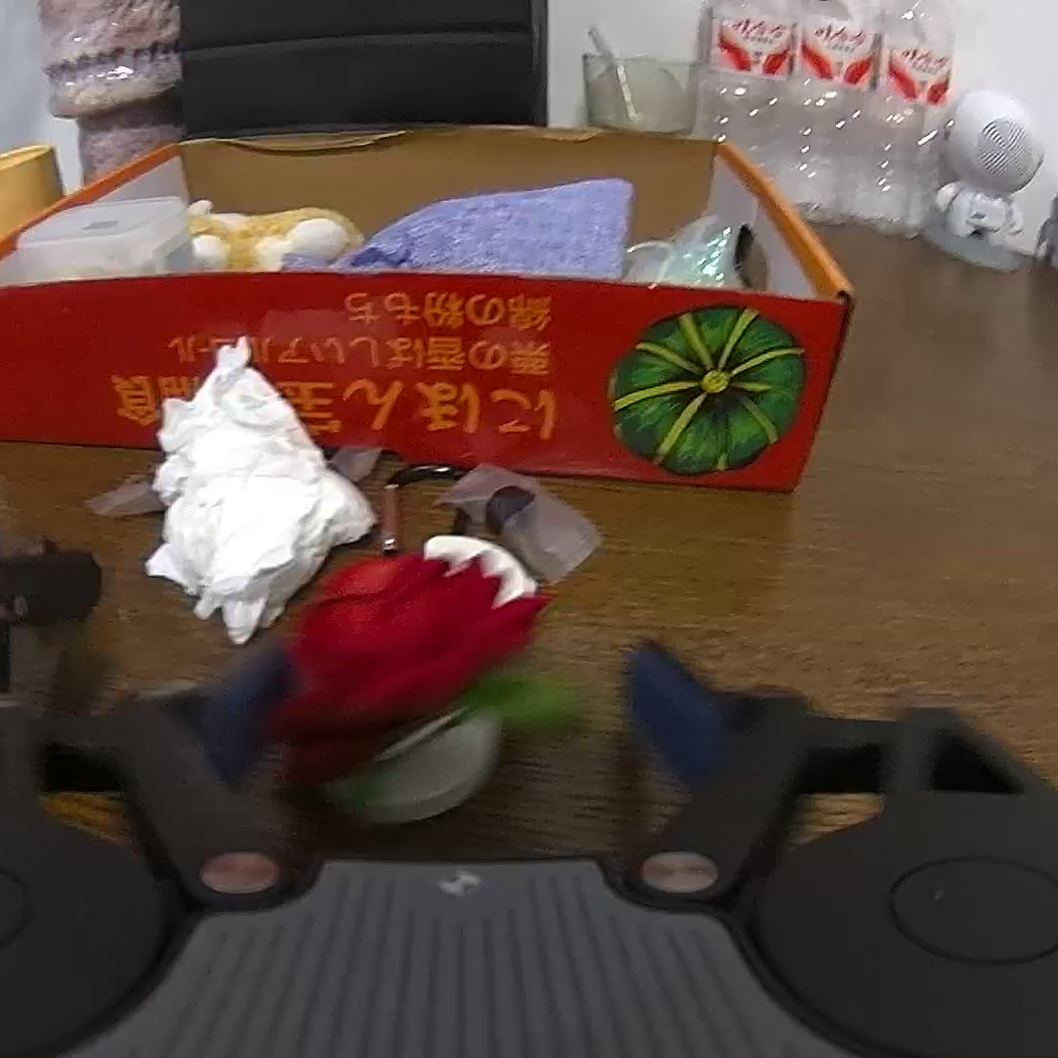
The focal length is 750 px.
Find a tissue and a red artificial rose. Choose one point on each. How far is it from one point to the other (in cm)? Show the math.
Tissue: at (257, 506), depth ≈ 19.7 cm
Red artificial rose: at (391, 638), depth ≈ 12.2 cm
Gap in the image plane ≈ 4.8 cm
Depth gap = 19.7 - 12.2 = 7.5 cm
Total distance = sqrt(gap in the image plane^2 + depth gap^2) = sqrt(4.8^2 + 7.5^2) = 8.9 cm
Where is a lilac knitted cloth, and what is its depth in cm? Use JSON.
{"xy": [570, 230], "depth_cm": 24.5}
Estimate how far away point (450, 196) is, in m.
0.412
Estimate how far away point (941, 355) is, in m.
0.328
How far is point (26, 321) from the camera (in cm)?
23.3
